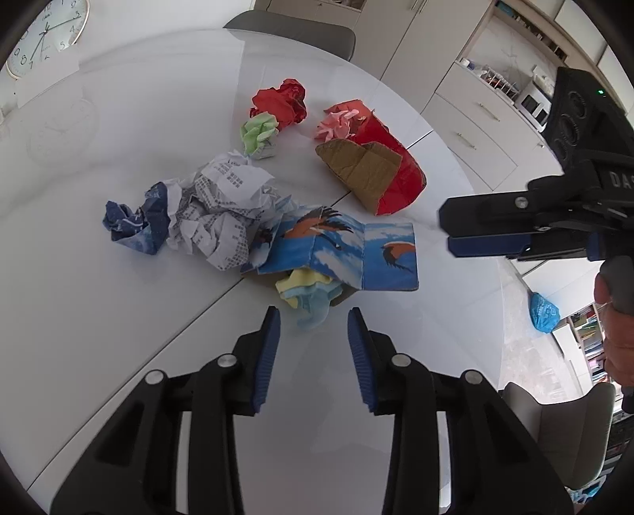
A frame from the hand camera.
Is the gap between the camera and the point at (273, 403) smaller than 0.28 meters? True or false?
true
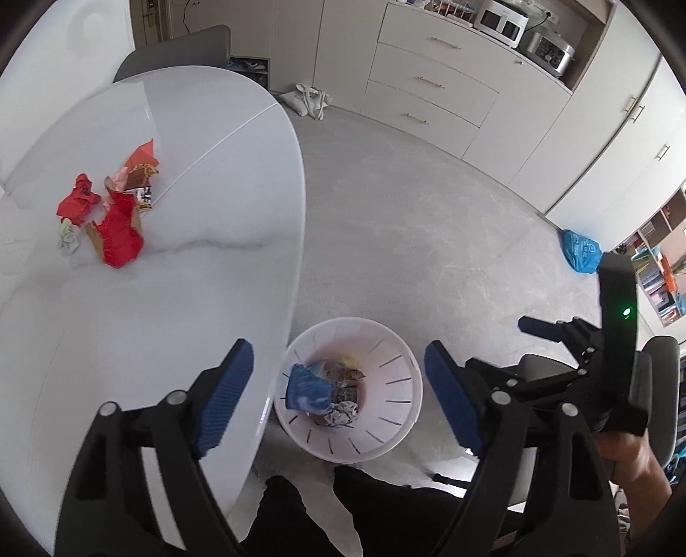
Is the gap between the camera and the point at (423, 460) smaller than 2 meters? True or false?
true
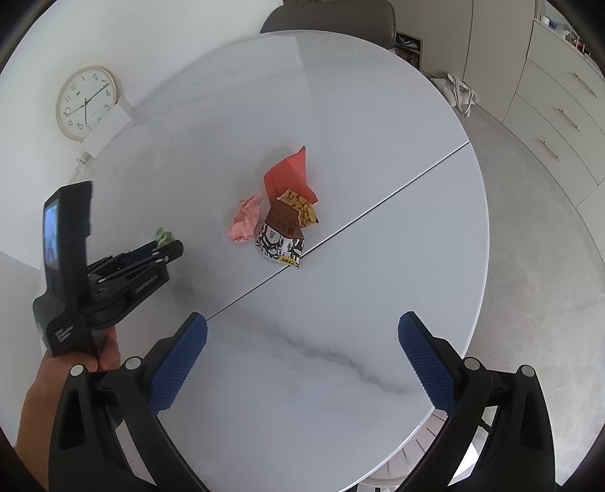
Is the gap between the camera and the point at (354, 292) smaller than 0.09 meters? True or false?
false
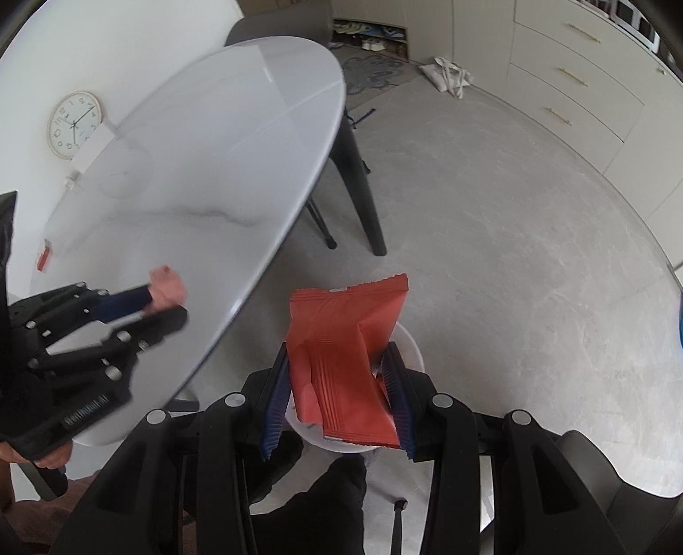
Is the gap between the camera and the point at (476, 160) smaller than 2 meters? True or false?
true
